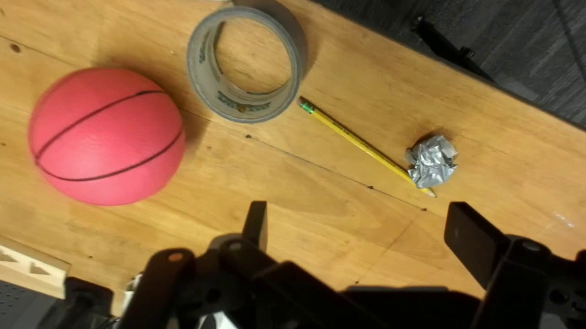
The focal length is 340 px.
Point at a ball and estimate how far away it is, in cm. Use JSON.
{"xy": [106, 135], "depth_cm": 24.6}
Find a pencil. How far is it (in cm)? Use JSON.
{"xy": [306, 105], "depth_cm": 31.6}
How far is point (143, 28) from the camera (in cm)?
29.8
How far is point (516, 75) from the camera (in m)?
1.152
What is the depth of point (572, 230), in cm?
37.2
